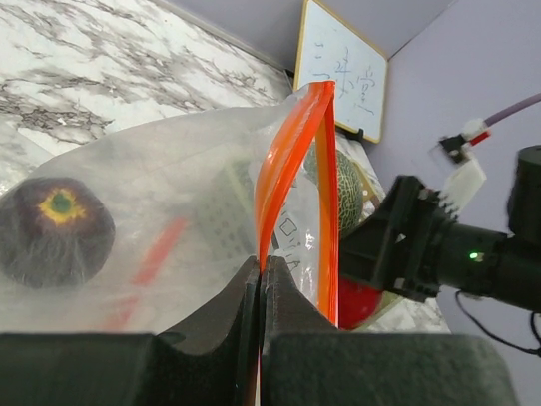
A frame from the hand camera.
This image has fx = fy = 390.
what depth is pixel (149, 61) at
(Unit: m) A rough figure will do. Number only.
0.53
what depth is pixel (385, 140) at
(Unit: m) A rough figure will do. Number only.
0.91
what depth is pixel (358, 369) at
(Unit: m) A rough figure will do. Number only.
0.03
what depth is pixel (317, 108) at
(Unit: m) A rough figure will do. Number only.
0.17
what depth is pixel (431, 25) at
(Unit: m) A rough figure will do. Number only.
0.87
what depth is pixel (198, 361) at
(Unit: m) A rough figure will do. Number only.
0.04
